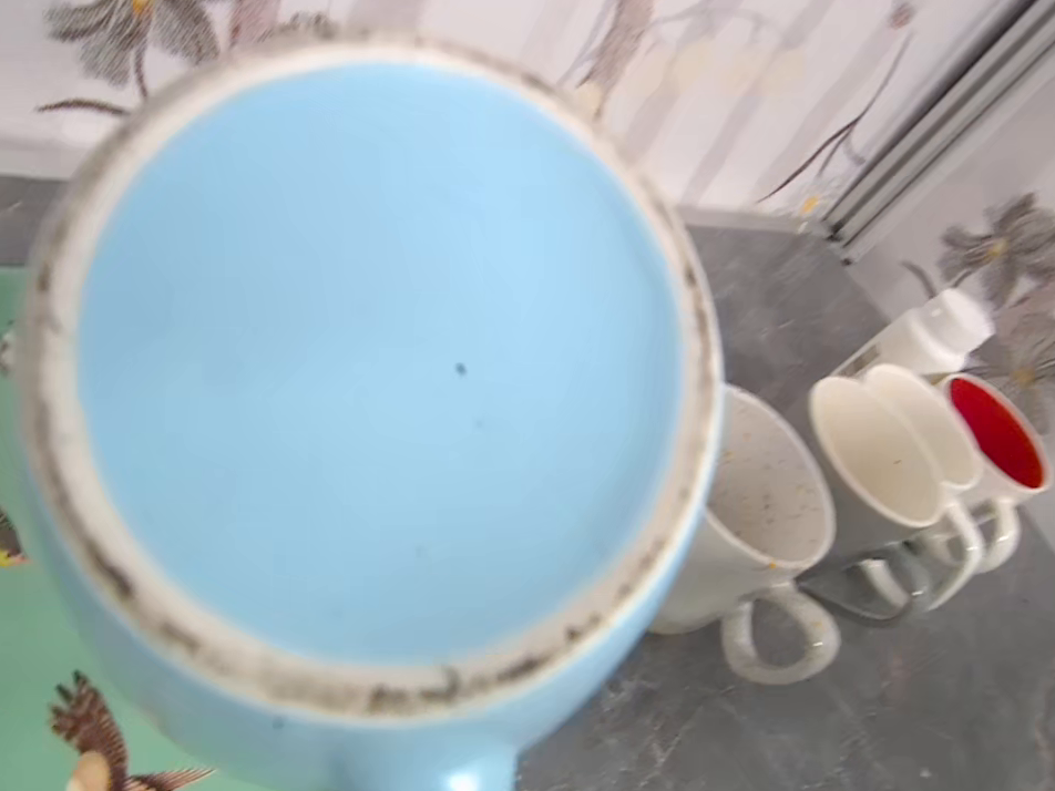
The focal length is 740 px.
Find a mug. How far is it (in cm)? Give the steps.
Pixel: (375, 383)
Opposite edges: (21, 406), (633, 647)
Span in pixels = sqrt((633 - 21)**2 + (647 - 406)**2) = 658 px
Actual span ~ 4.7 cm
Distance from the camera = focal length * actual span / span in pixels = 740 * 4.7 / 658 = 5.3 cm
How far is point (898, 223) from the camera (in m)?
0.75
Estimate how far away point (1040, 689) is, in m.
0.48
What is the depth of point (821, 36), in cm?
58.7
